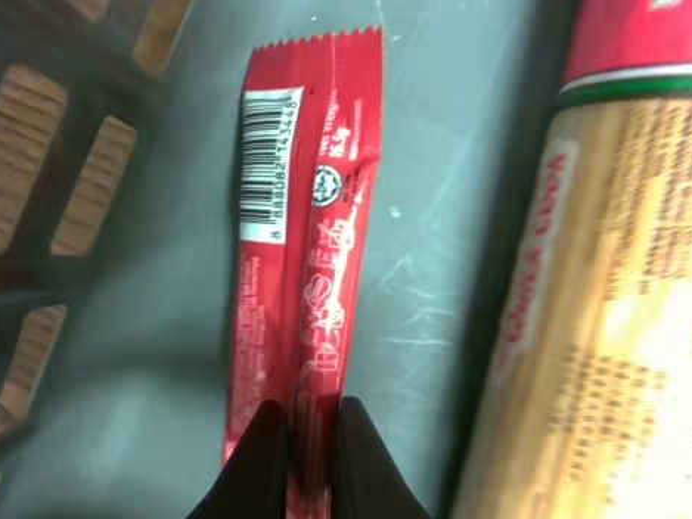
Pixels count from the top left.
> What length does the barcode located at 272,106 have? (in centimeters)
approx. 3.0 centimeters
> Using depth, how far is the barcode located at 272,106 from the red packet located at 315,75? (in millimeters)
approx. 10 millimeters
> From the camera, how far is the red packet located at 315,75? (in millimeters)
approx. 94 millimeters
